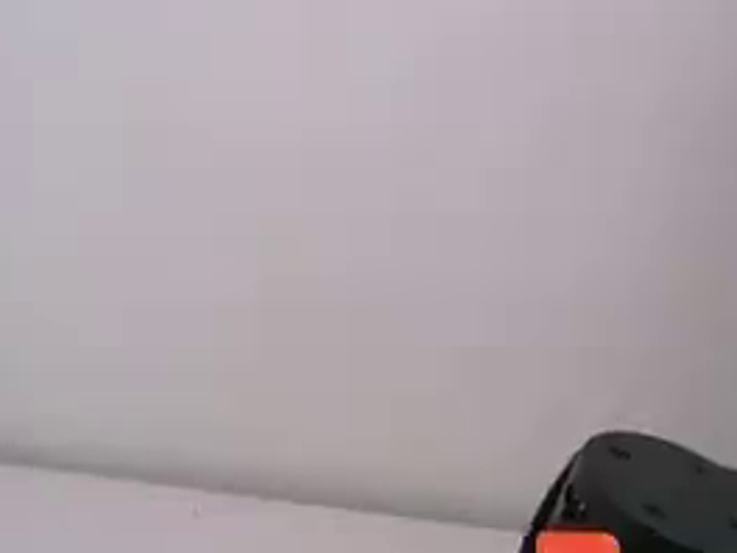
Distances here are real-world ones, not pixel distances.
For the log: distance between the point at x=297, y=356 and the point at x=478, y=459? Round it. 7 inches
How far off is the point at x=395, y=241 from whoever took this picture? Round it. 36 inches
How far is the point at x=596, y=143 from the point at x=707, y=411? Round it. 11 inches
